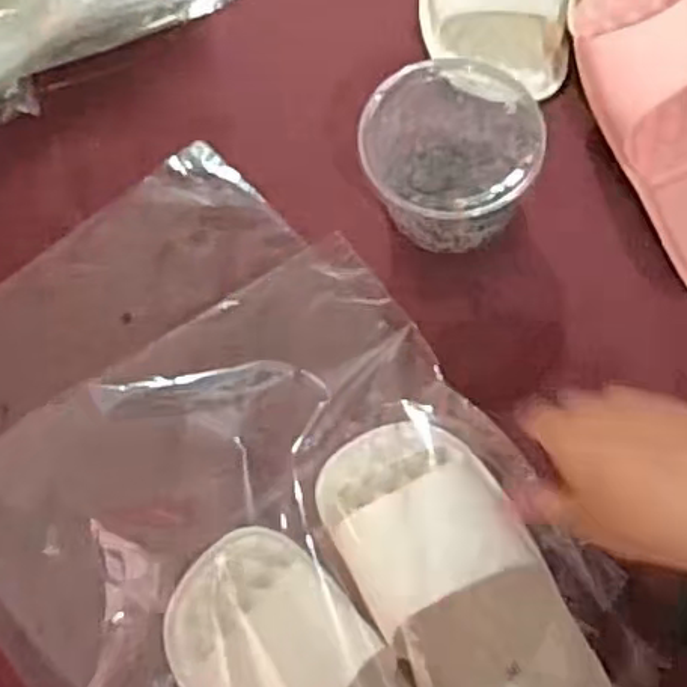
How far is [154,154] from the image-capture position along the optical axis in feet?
2.076

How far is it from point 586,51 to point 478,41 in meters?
0.092

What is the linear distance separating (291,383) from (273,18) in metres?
0.295

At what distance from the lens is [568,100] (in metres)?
0.596

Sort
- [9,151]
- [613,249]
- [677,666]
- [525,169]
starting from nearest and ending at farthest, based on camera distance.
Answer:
[677,666]
[525,169]
[613,249]
[9,151]

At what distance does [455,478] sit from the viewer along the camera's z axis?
486mm

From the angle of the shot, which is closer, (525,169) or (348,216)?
(525,169)

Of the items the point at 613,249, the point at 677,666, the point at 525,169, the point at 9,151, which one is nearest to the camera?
the point at 677,666

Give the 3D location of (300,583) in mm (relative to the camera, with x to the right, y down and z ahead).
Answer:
(-21, 132, 473)

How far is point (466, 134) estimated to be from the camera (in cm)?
51.7

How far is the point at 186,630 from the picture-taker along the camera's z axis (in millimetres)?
492

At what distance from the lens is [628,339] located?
547 millimetres

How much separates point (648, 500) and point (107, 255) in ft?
1.308

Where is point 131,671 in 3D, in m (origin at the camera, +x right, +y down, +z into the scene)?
(-0.112, 0.178, 0.480)

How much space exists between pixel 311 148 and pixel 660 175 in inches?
9.56

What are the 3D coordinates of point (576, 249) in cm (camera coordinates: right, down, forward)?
(16.1, -6.5, 56.7)

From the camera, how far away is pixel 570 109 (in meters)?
0.594

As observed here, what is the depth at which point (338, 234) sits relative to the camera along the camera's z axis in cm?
58.3

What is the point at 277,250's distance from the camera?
23.07 inches

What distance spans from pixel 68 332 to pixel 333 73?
26.4cm

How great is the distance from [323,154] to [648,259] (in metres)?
0.238

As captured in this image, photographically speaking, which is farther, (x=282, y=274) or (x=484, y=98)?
(x=282, y=274)
